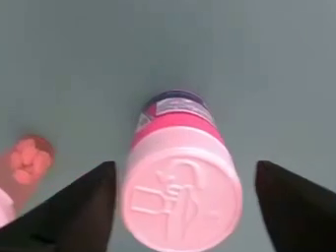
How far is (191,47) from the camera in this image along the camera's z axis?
148mm

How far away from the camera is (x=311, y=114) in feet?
0.500

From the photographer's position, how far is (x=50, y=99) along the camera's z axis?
0.160 metres

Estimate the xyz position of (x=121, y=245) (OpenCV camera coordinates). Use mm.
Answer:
(-27, 69, 185)

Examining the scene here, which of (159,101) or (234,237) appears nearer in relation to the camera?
(159,101)

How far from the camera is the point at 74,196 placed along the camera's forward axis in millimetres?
78

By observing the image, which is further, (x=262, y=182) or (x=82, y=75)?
(x=82, y=75)

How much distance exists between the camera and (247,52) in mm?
147

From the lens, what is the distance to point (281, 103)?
0.152 meters

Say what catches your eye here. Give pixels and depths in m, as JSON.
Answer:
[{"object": "pink bottle", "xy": [180, 185], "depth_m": 0.092}]

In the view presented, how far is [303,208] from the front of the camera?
81 mm

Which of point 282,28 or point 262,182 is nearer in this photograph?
point 262,182

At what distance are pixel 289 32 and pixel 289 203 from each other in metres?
0.087

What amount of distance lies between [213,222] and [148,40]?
3.53 inches

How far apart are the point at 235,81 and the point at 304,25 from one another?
0.126 feet

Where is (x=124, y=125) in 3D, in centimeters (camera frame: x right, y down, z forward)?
(-2.2, 0.0, 16.2)

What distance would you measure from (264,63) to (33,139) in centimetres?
11.9

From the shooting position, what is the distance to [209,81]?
15.2cm
